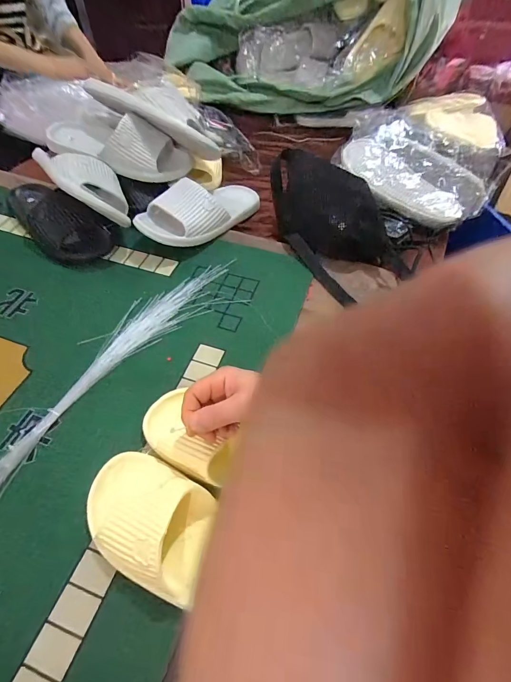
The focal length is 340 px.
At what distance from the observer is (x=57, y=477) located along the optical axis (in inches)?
16.19

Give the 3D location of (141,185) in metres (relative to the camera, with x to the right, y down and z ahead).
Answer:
(-0.221, -0.300, 0.649)

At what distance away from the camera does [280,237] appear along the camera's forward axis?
659 millimetres

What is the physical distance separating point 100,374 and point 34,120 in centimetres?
84.8

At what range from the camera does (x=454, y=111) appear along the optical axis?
1.058 metres

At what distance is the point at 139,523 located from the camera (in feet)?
1.043

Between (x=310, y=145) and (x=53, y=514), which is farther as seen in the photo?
(x=310, y=145)

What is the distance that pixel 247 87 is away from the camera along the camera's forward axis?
42.60 inches

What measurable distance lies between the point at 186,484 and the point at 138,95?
0.645 metres

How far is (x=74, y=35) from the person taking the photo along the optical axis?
1115mm

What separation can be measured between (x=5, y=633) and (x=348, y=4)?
5.061 ft

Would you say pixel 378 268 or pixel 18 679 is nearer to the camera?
pixel 18 679

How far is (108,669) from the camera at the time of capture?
12.03 inches

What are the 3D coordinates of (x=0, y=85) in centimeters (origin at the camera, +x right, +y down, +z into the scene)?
(-68.8, -68.9, 90.4)

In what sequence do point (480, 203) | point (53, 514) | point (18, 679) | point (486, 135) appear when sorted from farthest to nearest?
point (486, 135) > point (480, 203) > point (53, 514) > point (18, 679)

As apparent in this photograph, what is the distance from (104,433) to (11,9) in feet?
4.414

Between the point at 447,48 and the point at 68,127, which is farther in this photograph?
the point at 447,48

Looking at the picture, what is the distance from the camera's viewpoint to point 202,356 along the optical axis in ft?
1.647

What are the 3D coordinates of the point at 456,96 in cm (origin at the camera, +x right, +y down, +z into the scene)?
(64.2, -77.8, 106.9)

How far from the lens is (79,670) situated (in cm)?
30.4

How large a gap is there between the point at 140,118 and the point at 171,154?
0.087m

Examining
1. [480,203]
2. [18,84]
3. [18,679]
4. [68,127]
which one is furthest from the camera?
[18,84]

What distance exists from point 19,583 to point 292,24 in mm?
1490
